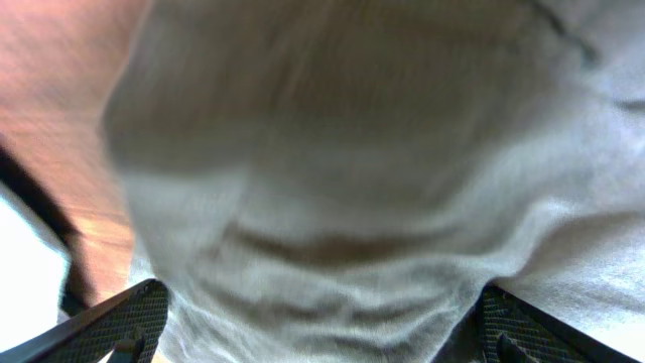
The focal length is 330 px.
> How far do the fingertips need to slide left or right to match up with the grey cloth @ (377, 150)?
Right: 1.2 cm.
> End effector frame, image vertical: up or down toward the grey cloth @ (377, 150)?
Up.
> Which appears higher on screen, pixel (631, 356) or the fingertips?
The fingertips.
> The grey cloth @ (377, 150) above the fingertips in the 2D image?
Yes.
